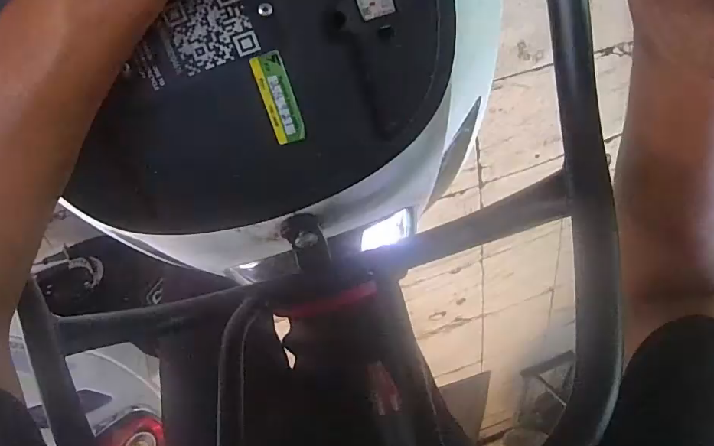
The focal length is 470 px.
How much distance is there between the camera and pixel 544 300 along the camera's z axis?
177.1 centimetres

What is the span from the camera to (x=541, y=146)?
1.28 metres

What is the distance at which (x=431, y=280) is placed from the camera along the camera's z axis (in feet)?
4.92

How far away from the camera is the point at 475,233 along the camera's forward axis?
0.30 metres

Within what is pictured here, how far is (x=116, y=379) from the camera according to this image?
2.155ft

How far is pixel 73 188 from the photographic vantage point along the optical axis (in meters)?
0.23

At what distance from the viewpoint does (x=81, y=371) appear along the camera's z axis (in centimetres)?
61.7
